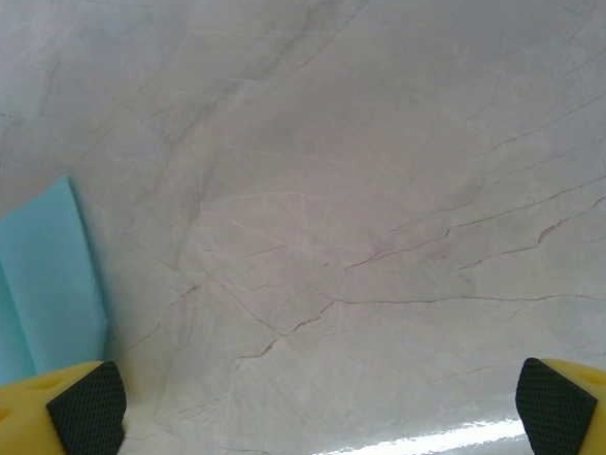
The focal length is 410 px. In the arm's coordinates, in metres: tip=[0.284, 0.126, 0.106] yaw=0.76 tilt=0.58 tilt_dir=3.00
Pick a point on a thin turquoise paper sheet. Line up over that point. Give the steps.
Thin turquoise paper sheet: pixel (40, 241)
Spot straight below the gripper: (400, 303)
Offset right in the image ≈ -0.243 m
Offset up in the image ≈ 0.027 m
Image right, in the arm's axes = (cos(yaw), sin(yaw)) = (cos(0.76), sin(0.76)) = (0.725, 0.689)
Image up, in the arm's axes = (-sin(yaw), cos(yaw)) = (-0.689, 0.725)
Move = offset right * image right + offset up * image up = -0.243 * (0.725, 0.689) + 0.027 * (-0.689, 0.725) = (-0.195, -0.148) m
New position = tip + move = (0.284, 0.126) + (-0.195, -0.148) = (0.089, -0.022) m
Length of the move = sqrt((-0.195)^2 + (-0.148)^2) = 0.245 m
Lined up already (within 0.02 m)? 0.245 >= 0.02, so no
